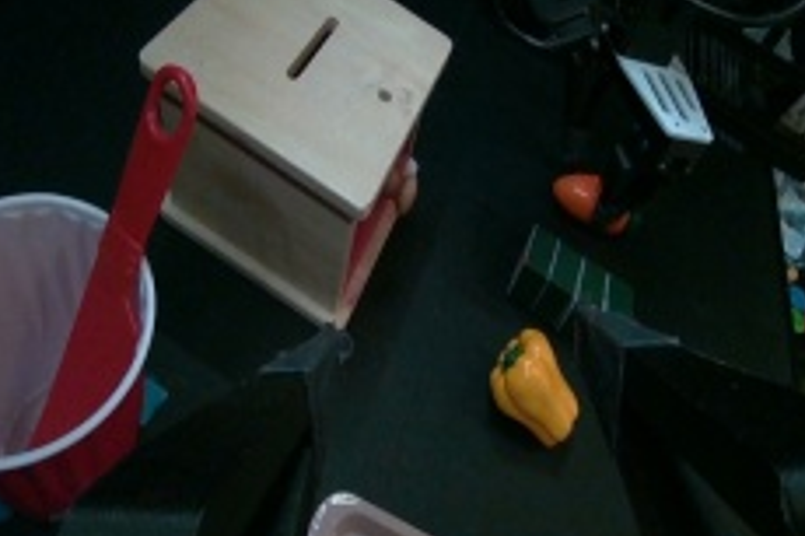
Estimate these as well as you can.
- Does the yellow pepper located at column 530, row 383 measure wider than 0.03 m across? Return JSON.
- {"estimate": true}
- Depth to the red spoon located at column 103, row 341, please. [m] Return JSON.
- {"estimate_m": 0.257}
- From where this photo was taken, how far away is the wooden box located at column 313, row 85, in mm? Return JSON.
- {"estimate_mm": 361}
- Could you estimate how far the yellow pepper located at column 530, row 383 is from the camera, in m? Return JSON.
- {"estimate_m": 0.382}
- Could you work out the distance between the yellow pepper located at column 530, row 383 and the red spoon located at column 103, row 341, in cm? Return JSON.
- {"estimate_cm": 25.8}
